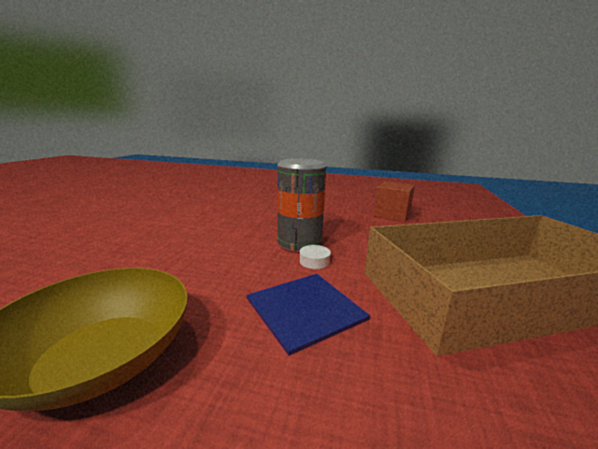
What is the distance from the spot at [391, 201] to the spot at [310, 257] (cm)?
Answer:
24.8
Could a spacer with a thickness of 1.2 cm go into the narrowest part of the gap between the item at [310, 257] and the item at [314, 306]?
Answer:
yes
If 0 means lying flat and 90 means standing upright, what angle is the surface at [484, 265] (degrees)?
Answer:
1
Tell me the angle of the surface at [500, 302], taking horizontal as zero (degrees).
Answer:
90
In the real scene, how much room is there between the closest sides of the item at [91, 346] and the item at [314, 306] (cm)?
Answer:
6.7
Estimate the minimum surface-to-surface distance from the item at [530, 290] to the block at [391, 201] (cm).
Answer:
15.7
